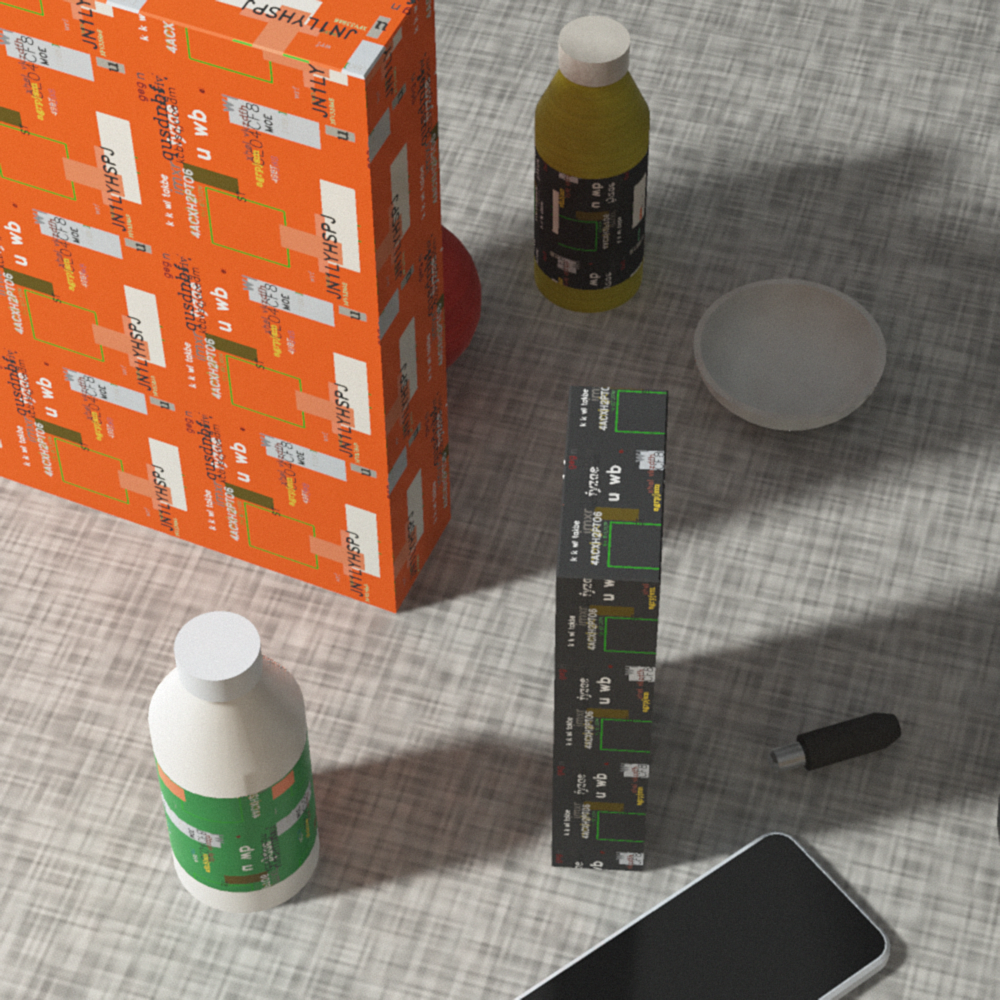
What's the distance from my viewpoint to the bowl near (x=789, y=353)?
1212mm.
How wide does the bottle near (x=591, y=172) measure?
49mm.
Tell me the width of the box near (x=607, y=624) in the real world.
35mm.
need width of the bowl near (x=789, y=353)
83mm.
